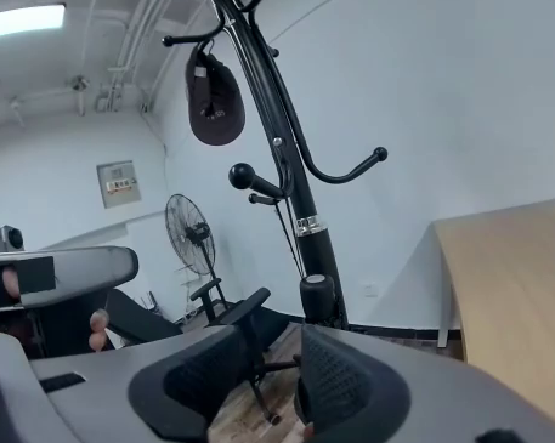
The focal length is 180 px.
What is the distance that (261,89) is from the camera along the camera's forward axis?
241 mm

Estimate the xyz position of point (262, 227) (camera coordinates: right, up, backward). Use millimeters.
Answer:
(-119, -50, -1511)

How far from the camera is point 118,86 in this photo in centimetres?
152.2

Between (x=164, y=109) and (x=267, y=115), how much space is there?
104.26 inches

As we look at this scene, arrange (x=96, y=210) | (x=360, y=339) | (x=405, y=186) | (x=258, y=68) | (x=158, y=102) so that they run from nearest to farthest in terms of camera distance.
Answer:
(x=360, y=339)
(x=258, y=68)
(x=405, y=186)
(x=96, y=210)
(x=158, y=102)

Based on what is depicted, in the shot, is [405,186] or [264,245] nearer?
[405,186]

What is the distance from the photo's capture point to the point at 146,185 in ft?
6.714

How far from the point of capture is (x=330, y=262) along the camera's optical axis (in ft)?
0.832

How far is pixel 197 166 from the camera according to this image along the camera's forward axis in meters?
1.850

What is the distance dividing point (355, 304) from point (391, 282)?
30.3 centimetres

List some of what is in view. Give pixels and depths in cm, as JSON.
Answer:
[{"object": "umbrella", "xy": [318, 299], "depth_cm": 19.1}, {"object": "silver collar", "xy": [306, 226], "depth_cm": 24.8}]

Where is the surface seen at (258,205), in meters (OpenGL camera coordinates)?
(-0.156, 0.129, -1.478)

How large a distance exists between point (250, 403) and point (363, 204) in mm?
1372

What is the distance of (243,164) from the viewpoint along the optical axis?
14.1 cm

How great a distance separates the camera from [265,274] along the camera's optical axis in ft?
5.420

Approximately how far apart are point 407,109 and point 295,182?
0.922 metres

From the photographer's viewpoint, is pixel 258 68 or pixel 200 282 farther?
pixel 200 282

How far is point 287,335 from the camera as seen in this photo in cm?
135.3
